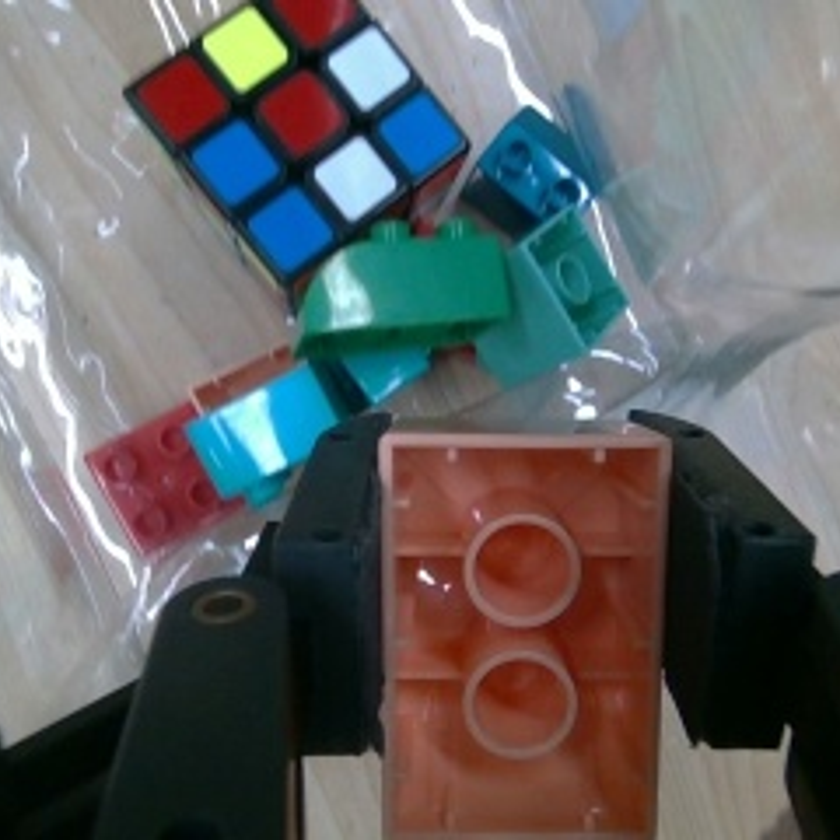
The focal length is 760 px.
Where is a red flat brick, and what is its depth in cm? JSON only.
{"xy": [148, 474], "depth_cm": 20.2}
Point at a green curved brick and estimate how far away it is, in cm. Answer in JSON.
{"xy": [407, 288], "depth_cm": 16.9}
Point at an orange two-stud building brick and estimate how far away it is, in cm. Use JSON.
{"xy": [519, 631], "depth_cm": 8.6}
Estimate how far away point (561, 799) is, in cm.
8.2
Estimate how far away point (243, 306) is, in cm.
22.3
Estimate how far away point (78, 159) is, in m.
0.216
